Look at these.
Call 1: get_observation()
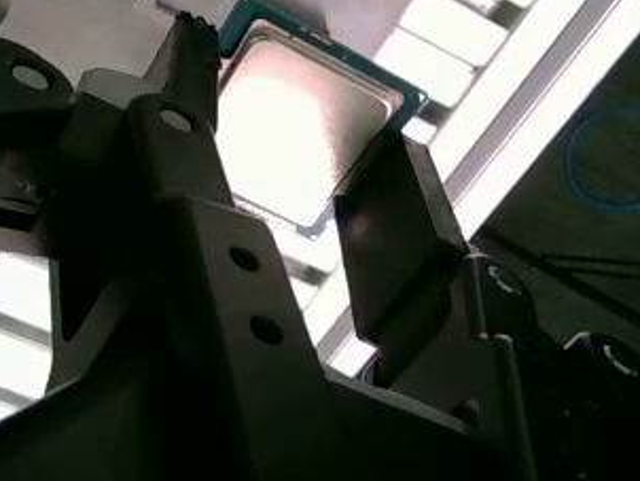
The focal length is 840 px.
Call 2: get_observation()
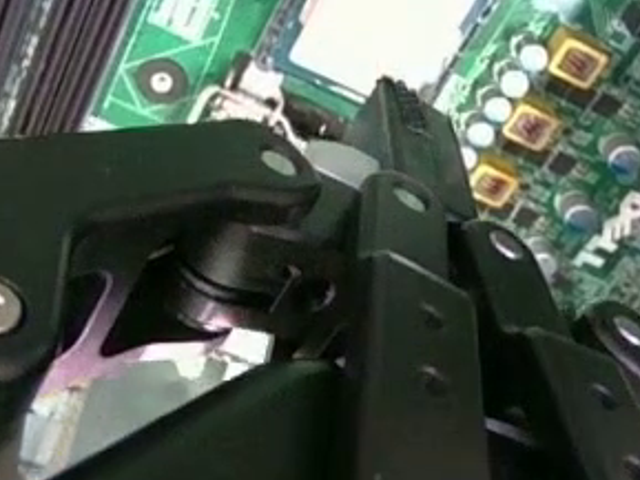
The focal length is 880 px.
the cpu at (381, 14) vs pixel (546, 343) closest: Pixel (546, 343).
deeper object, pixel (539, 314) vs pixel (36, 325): Pixel (539, 314).
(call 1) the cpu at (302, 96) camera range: 15.1 cm.
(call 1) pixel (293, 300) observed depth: 8.9 cm.
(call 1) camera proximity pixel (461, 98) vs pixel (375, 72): Pixel (375, 72).
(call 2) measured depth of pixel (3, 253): 7.9 cm.
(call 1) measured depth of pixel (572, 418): 9.8 cm.
